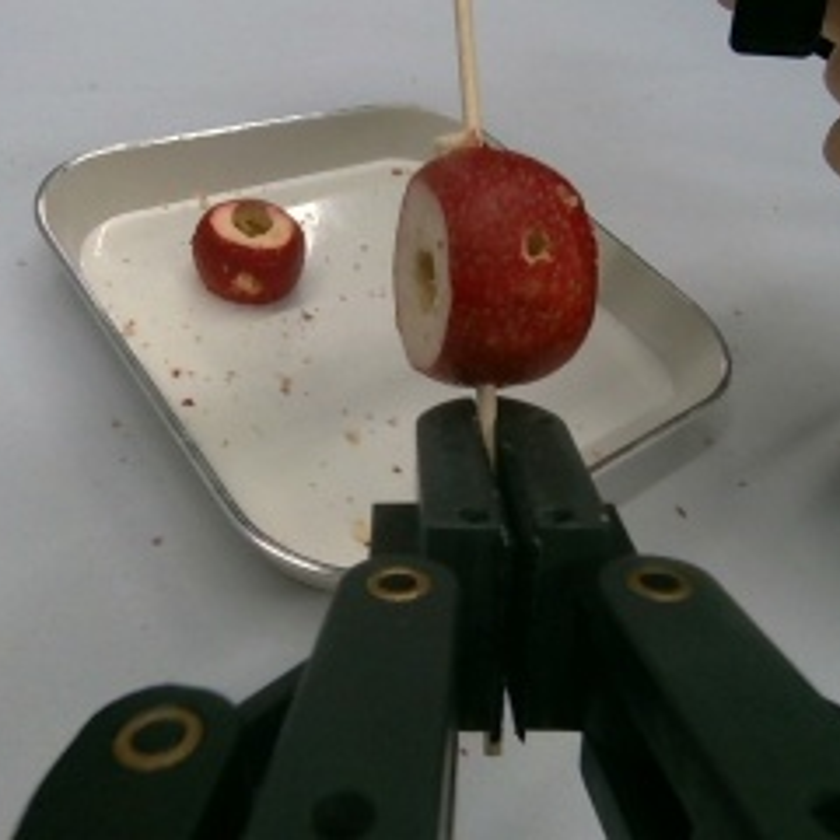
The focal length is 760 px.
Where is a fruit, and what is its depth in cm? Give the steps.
Location: (250, 246)
Edges: (194, 252), (302, 252)
Apparent size = 302 - 194 = 108 px
Physical size ≈ 2.8 cm
Depth = focal length * physical size / apparent size = 760 * 2.8 / 108 = 19.7 cm
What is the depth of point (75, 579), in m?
0.147
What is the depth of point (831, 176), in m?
0.350
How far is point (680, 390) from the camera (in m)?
0.217
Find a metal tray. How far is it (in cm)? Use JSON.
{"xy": [285, 390], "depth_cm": 18.6}
